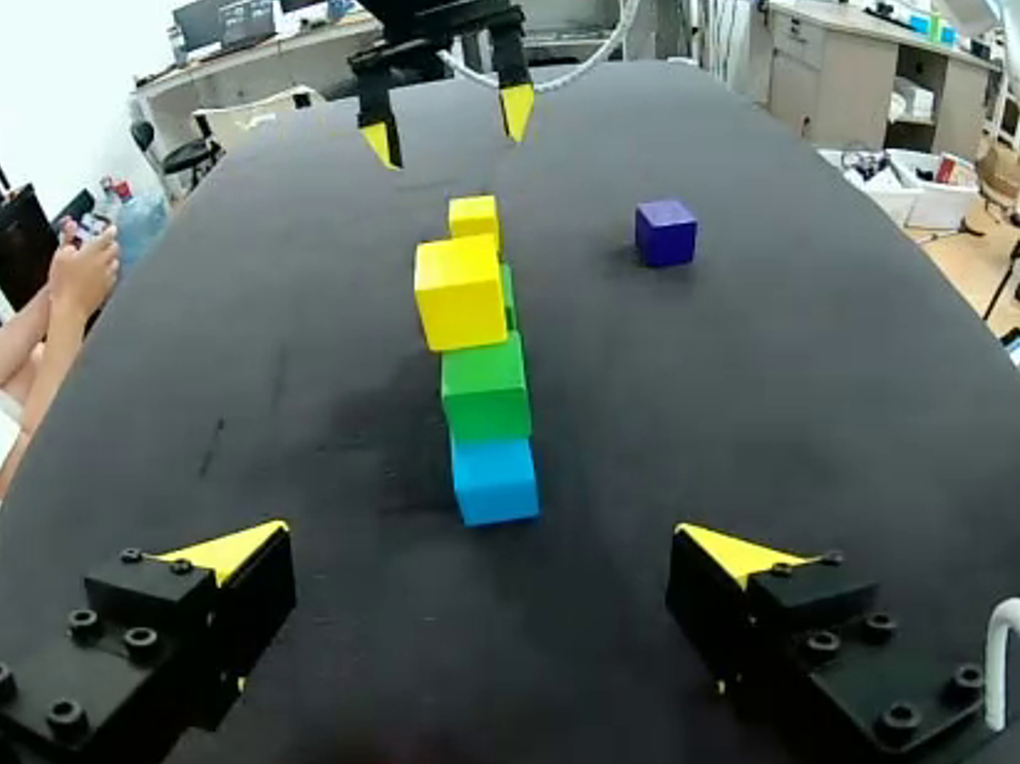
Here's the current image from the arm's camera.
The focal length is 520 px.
Prompt: Which object lies further away from the lens, the yellow cube at (457, 269) or the purple cube at (666, 229)? Answer in JSON.
Response: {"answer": "purple cube"}

Prompt: Could you tell me the width of the yellow cube at (457, 269), in m? A rough figure will do. Answer in JSON.
Response: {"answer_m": 0.03}

Prompt: I'd like to know the width of the green cube at (485, 398). I need it in m. A rough figure will do. Answer in JSON.
Response: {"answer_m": 0.03}

